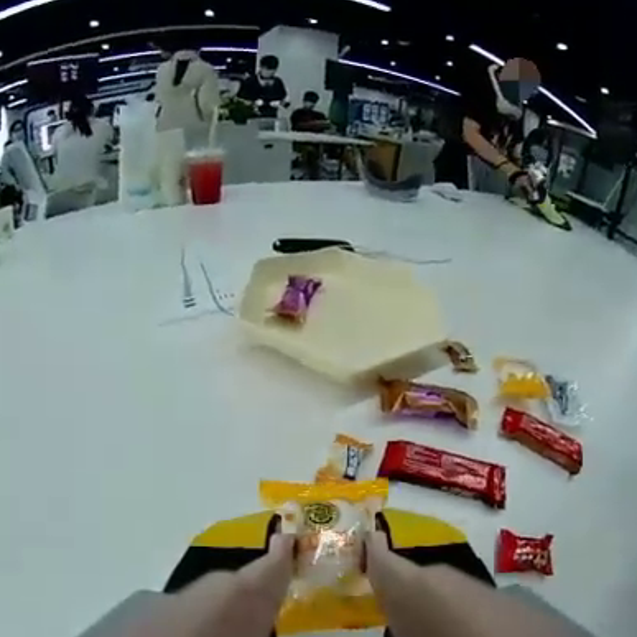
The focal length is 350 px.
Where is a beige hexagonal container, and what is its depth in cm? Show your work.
Location: (372, 318)
Endpoints: (244, 292), (445, 339)
Size in the image = sqrt((445 - 244)^2 + (339 - 292)^2) = 206 px
Real size ≈ 19.6 cm
Depth = focal length * real size / size in the image = 350 * 19.6 / 206 = 33.3 cm
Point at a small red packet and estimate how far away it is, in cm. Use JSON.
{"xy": [519, 553], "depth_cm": 16.7}
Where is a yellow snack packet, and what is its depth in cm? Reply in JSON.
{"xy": [330, 517], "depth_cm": 11.9}
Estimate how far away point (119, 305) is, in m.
0.356
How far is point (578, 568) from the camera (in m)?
0.157
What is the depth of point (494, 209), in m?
1.009
